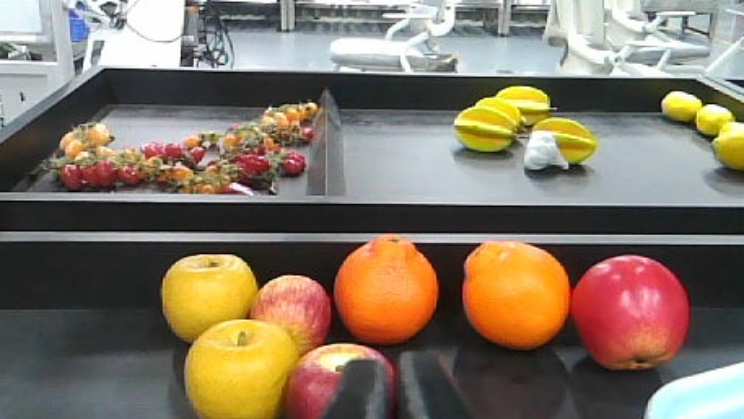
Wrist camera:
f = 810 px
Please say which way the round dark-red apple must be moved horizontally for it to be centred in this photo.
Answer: left
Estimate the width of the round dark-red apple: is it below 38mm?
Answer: No.
